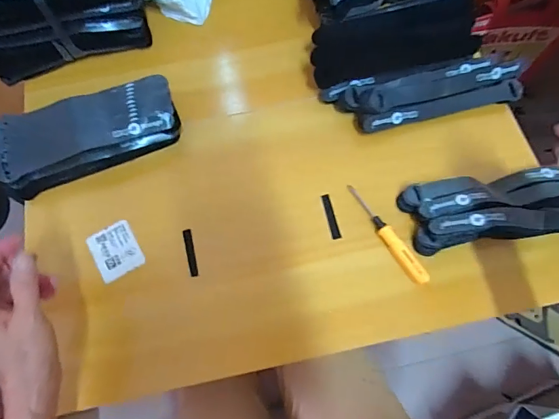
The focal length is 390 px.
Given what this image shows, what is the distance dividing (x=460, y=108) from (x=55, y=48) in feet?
1.678

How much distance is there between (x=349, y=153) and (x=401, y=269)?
150 mm

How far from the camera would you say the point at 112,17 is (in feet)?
1.536

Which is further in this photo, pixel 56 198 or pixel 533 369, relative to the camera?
pixel 533 369

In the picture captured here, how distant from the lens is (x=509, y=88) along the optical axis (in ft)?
1.607

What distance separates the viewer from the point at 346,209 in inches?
17.65

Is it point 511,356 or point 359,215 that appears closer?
point 359,215

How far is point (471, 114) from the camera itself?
0.489m

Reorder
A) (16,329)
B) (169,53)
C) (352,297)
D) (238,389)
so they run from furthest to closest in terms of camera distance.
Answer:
(169,53)
(238,389)
(352,297)
(16,329)

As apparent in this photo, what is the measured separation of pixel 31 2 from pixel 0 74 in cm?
12.0

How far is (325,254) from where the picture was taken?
43.6 centimetres

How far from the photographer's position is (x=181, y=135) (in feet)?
1.558

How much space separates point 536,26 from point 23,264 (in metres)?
1.040

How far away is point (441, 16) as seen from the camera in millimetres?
491

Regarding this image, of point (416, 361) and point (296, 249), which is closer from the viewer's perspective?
point (296, 249)

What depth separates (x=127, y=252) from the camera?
0.423 m

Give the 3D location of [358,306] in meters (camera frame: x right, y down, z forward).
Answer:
(0.083, 0.103, 0.418)

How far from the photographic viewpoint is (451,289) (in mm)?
404

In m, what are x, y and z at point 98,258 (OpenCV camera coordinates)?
(-0.200, 0.054, 0.416)

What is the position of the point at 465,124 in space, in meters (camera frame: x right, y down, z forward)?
(0.221, -0.102, 0.483)

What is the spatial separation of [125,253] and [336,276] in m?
0.233

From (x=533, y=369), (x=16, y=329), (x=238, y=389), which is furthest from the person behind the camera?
(x=533, y=369)

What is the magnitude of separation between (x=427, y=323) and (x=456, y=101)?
0.269 meters
